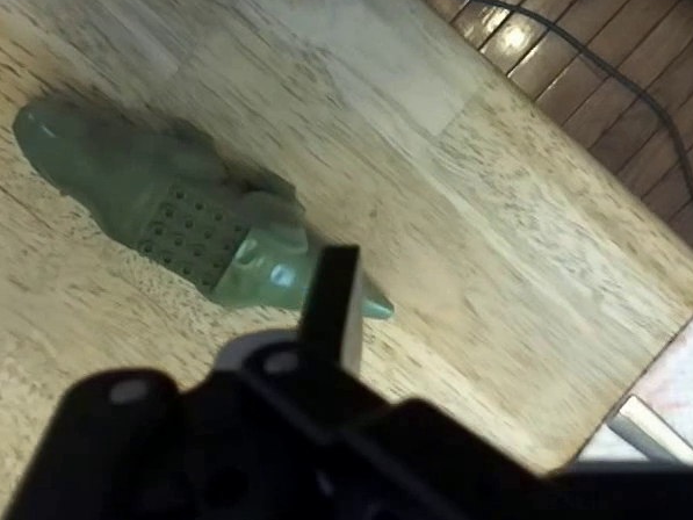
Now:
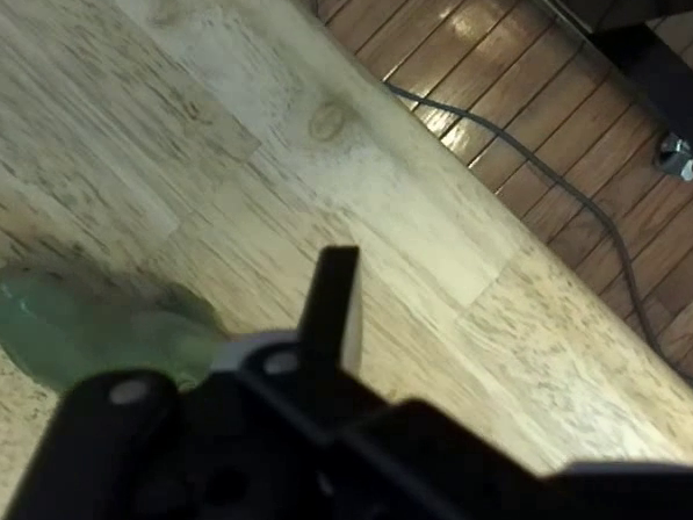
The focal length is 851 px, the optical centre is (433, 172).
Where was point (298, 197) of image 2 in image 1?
[280, 39]
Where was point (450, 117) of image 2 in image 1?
[503, 13]
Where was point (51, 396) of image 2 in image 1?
[83, 217]
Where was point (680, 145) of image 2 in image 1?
out of view
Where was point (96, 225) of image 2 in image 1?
[109, 68]
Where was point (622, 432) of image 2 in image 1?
[585, 248]
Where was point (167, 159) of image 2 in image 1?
[165, 8]
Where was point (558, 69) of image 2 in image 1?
out of view
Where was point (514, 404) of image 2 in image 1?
[483, 223]
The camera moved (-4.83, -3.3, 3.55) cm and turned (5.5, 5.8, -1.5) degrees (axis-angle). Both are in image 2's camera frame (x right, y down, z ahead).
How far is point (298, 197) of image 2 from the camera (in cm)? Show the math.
Match in image 1: (280, 39)
Lens distortion: small
With the camera's turn undone = (280, 39) rotated by (-5.5, -5.8, 1.5) degrees = (194, 114)
Shift in x = 194 - 298 = -104 px
Pixels from centre = 194 - 433 = -239 px
Depth = (focal length · move right - pixels from centre · move ahead) / shift = (851 · (-4.83) - (-239) · 3.55) / (-104) = (-4110.33 - (-848.45)) / (-104) = -3261.88 / (-104) = 31.4 cm
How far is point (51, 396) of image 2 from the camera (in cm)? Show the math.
Match in image 1: (83, 217)
Lens distortion: small
With the camera's turn undone = (83, 217) rotated by (-5.5, -5.8, 1.5) degrees = (-29, 293)
Shift in y = 293 - 396 = -103 px
Pixels from centre = 293 - 172 = 121 px
Depth = (focal length · move down - pixels from centre · move ahead) / shift = (851 · (-3.3) - 121 · 3.55) / (-103) = (-2808.3 - 429.55) / (-103) = -3237.85 / (-103) = 31.4 cm
